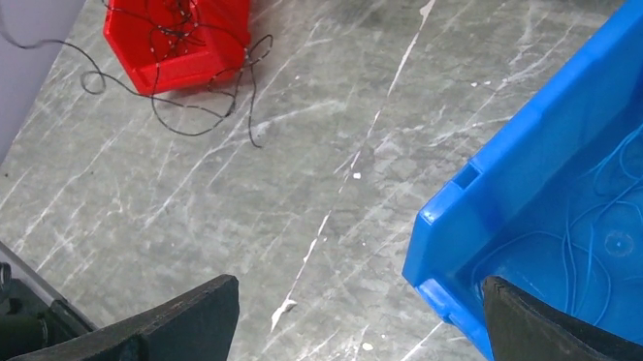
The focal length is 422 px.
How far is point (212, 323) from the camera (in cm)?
12.4
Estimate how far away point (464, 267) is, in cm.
30.5
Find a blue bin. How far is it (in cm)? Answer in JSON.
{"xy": [499, 185], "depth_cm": 23.4}
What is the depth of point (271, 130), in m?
0.409
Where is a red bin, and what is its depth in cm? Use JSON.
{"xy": [183, 40], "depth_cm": 47.4}
